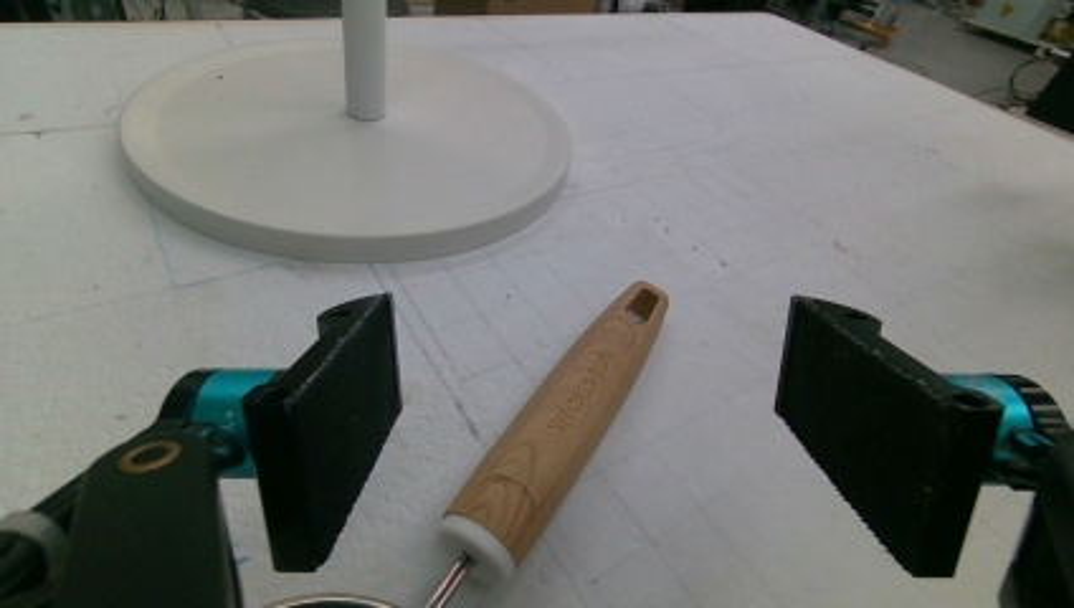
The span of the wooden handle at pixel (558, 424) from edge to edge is 2.2 cm.
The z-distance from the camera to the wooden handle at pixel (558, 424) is 15.0 cm.
